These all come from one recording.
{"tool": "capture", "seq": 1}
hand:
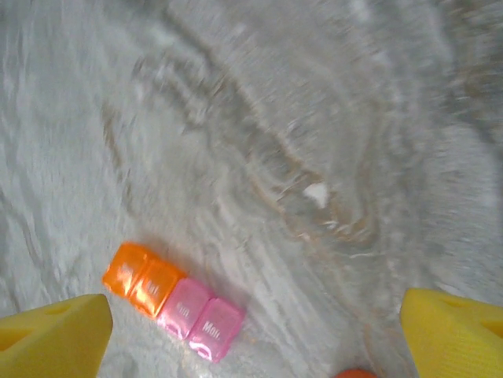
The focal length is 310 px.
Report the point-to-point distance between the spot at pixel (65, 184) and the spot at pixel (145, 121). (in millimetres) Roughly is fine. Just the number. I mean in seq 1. 99
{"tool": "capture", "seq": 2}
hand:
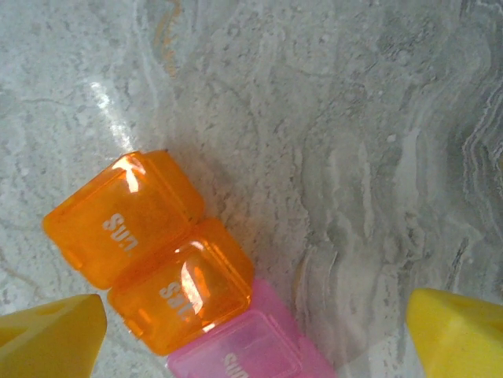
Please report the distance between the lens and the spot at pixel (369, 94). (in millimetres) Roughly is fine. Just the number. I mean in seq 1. 264
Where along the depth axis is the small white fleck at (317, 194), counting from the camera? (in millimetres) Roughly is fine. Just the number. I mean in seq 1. 254
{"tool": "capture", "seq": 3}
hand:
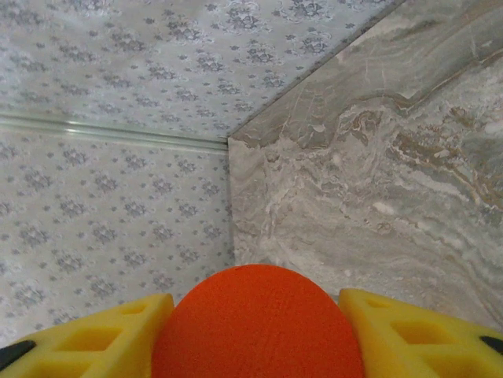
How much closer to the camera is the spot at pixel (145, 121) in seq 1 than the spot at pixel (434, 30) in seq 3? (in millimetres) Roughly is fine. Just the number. 56
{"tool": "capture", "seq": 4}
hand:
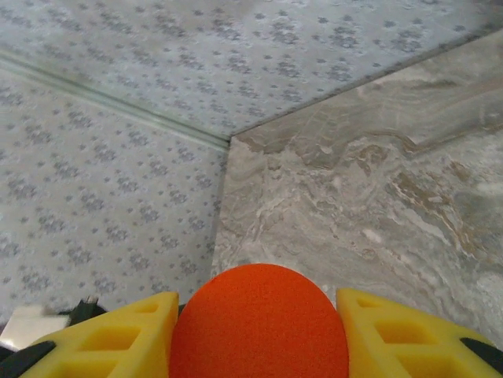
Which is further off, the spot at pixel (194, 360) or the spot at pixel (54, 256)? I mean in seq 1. spot at pixel (54, 256)
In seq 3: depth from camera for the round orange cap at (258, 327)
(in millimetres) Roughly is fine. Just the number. 76
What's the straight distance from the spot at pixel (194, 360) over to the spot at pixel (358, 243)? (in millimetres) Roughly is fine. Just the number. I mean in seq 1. 160
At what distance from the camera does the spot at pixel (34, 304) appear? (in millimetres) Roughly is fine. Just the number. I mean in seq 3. 595
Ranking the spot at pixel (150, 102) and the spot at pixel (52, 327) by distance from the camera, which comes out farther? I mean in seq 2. spot at pixel (150, 102)
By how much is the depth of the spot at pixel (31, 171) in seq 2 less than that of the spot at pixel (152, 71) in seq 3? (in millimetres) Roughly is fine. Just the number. 417
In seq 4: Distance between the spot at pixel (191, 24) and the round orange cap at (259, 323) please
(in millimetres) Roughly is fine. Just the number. 476
